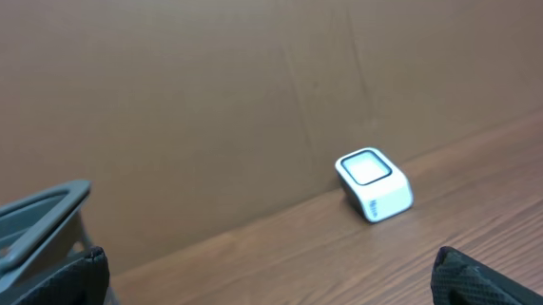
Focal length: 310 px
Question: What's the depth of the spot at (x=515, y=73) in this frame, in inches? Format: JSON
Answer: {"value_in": 27.2}

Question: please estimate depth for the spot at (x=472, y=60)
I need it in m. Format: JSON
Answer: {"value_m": 0.669}

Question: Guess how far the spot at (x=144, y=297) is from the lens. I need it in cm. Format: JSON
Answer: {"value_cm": 55.0}

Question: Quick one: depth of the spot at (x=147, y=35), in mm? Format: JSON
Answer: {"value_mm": 562}

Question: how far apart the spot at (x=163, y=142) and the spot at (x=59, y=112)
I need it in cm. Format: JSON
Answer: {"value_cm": 19.8}

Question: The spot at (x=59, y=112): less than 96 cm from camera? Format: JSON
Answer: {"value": true}

